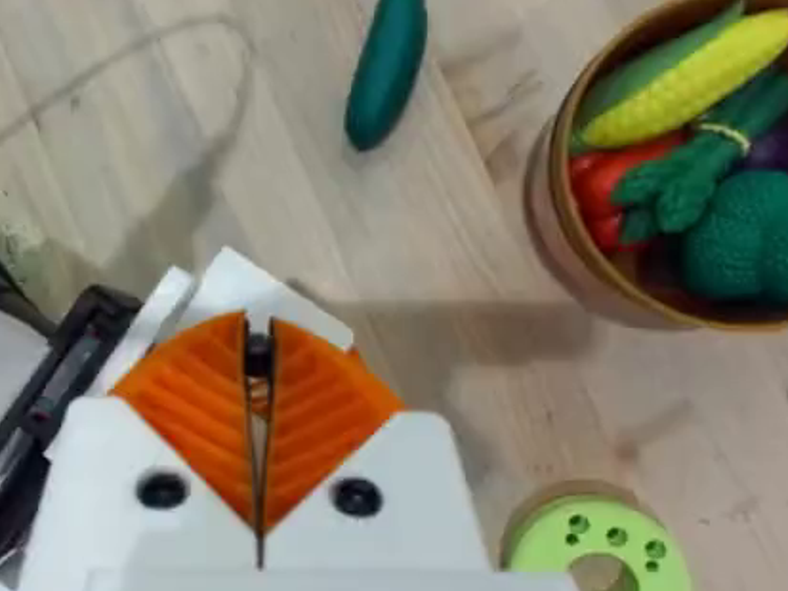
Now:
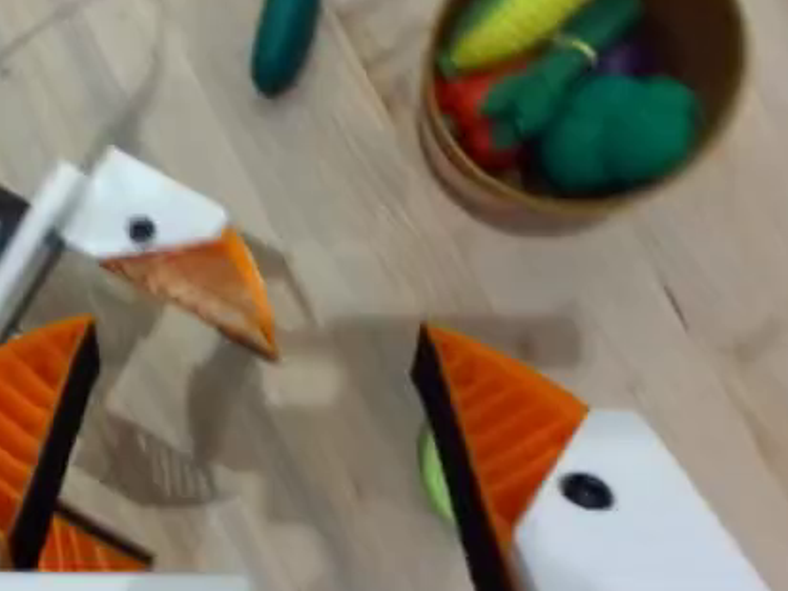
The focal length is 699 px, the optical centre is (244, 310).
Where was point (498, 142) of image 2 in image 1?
[629, 232]
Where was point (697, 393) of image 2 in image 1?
out of view
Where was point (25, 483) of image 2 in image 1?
on the gripper
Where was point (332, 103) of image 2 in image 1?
[429, 163]
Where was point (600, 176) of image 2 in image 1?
[749, 286]
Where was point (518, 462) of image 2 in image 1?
on the gripper
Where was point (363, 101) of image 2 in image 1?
[463, 163]
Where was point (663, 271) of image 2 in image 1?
out of view
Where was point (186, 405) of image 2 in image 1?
hidden
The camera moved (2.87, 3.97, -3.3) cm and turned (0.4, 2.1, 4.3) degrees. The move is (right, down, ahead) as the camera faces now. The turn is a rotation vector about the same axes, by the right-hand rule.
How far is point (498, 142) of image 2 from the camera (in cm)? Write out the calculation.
Same point in image 1: (629, 232)
Lens distortion: small
With the camera's turn undone = (629, 232) rotated by (-0.4, -2.1, -4.3) degrees = (589, 211)
Parallax in x = 589 - 498 = 91 px
Pixels from centre = 589 - 244 = 345 px
Depth = (focal length × move right - pixels from centre × move ahead) / parallax = (699 × 2.87 - 345 × (-3.3)) / 91 = (2006.13 - (-1138.5)) / 91 = 3144.63 / 91 = 34.6 cm
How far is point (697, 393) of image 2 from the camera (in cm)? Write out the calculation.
Same point in image 1: out of view, so can't triangulate
Depth ≈ 40.0 cm
